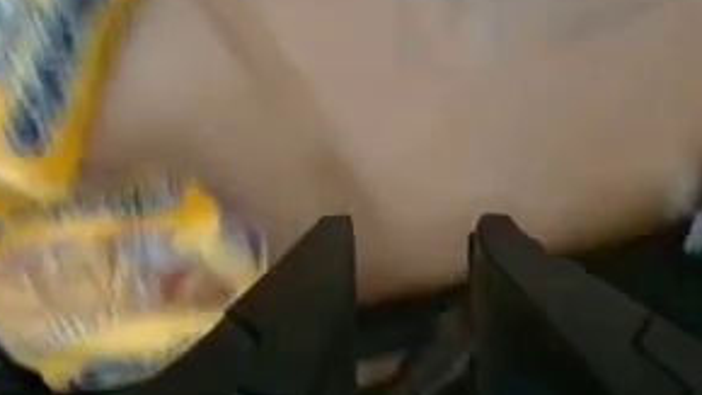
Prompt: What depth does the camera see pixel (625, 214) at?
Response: 30.9 centimeters

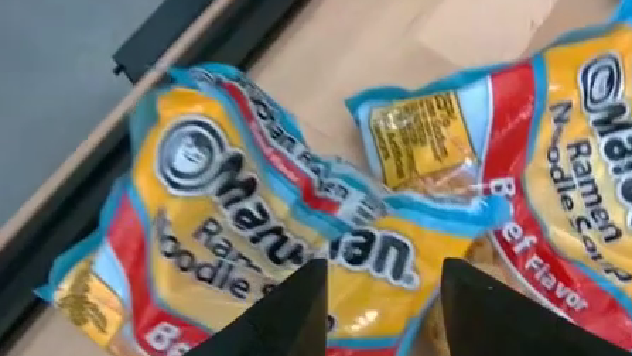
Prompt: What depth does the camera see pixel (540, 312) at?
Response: 7.3 centimeters

